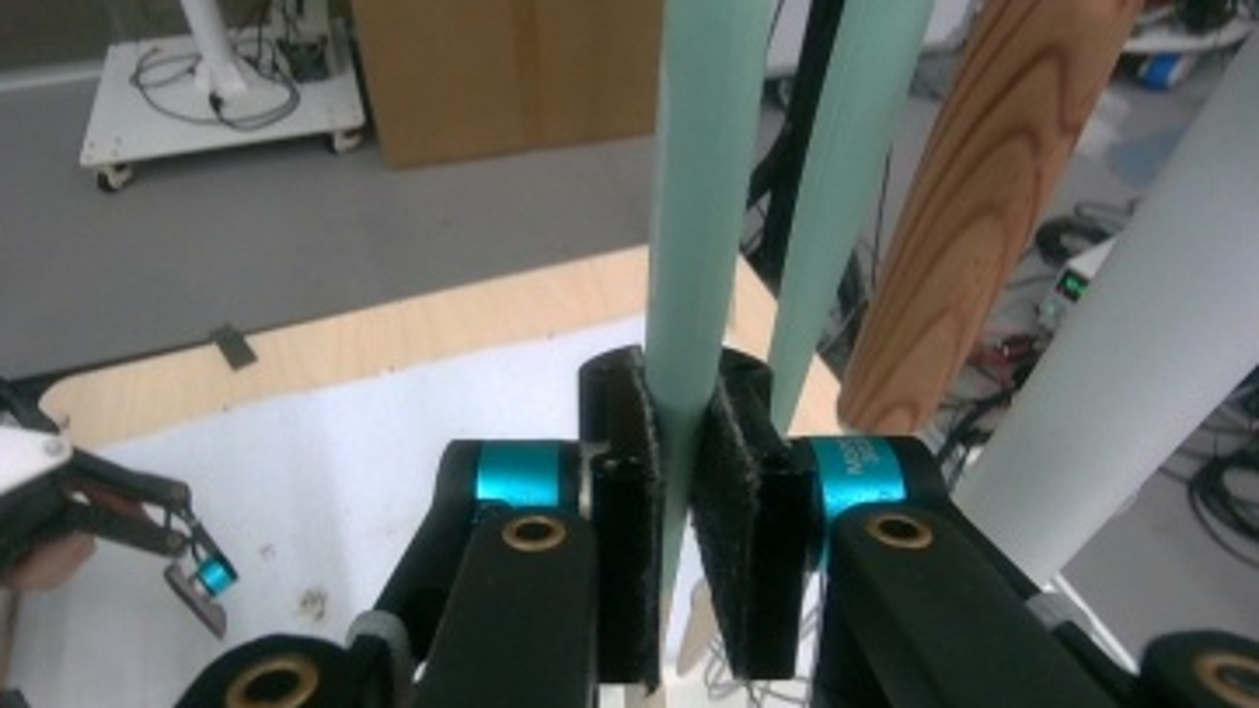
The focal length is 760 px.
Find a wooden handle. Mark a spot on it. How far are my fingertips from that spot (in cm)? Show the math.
Where the fingertips would meet: at (650, 425), depth: about 11.2 cm
Wooden handle: at (992, 193), depth: about 11.6 cm
Forward = object depth - fingertip depth = 11.6 - 11.2 = 0.4 cm
Right of the fingertips: about 5.3 cm
Down from the fingertips: about -3.5 cm
Straight-line distance = sqrt(forward^2 + right^2 + down^2) = sqrt(0.4^2 + 5.3^2 + (-3.5)^2) = 6.4 cm
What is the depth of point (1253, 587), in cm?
116.7
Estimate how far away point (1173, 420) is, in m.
0.09
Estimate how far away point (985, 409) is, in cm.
138.5
